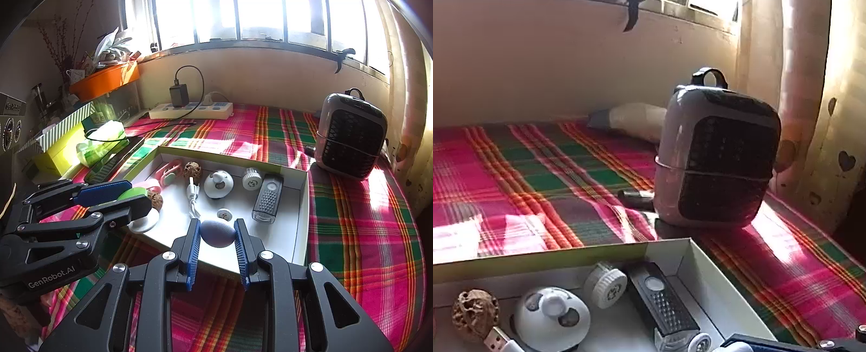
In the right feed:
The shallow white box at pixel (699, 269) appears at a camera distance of 27.9cm.
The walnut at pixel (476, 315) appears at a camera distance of 18.2cm.
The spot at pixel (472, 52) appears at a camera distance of 46.8cm.
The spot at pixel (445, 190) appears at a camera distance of 33.7cm.
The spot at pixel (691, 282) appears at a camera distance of 28.5cm.
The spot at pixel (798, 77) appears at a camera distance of 51.1cm.
